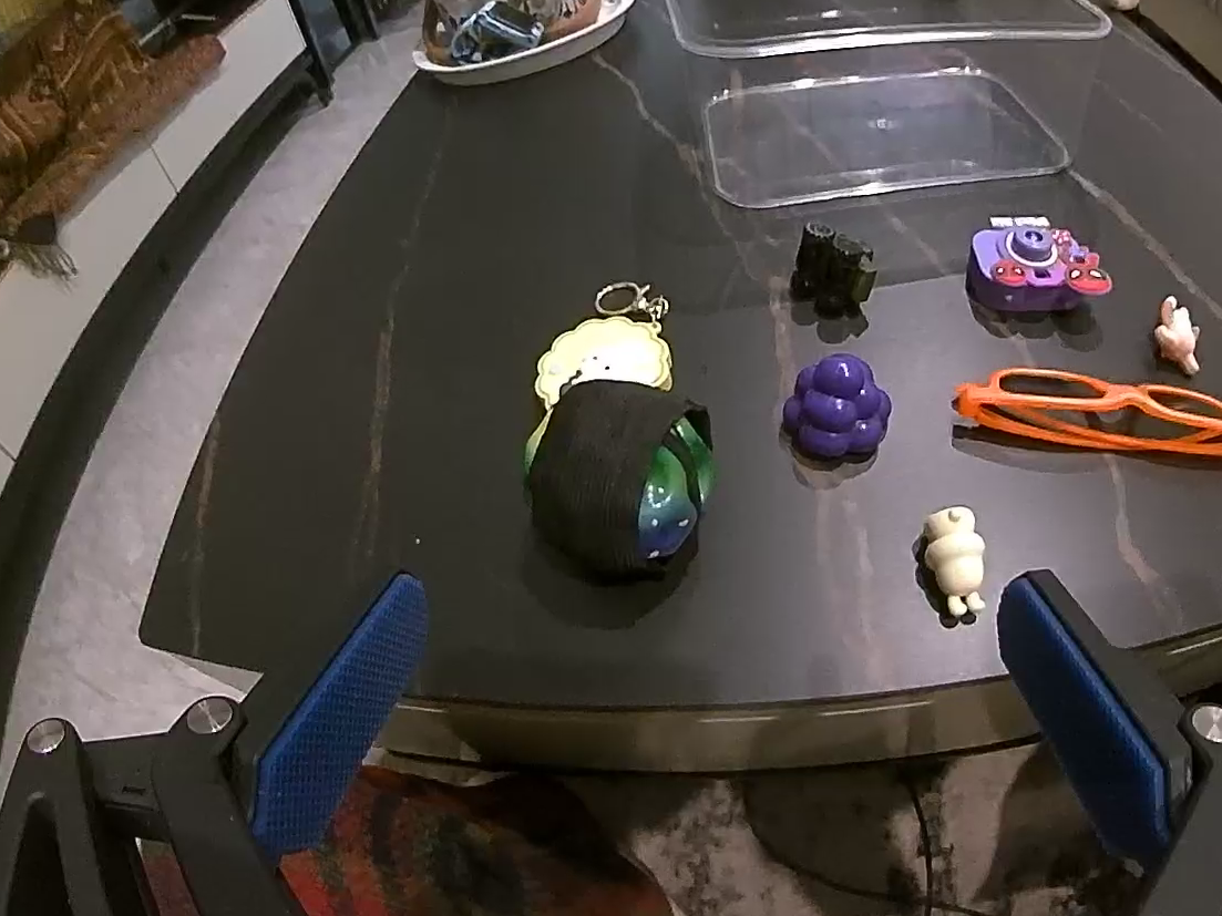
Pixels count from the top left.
Input: Looking at the gripper camera image, is the purple grape-shaped toy near (835, 404) wider than 0.06 metres?
Output: No.
Input: Assuming the purple grape-shaped toy near (835, 404) stays put, should the dark block toy near (832, 266) be carried down or up in the picture to reach it?
Output: down
Input: Vertical direction only, in the image: which way is the white figurine from the dark block toy near (832, 266), up or down?
Output: down
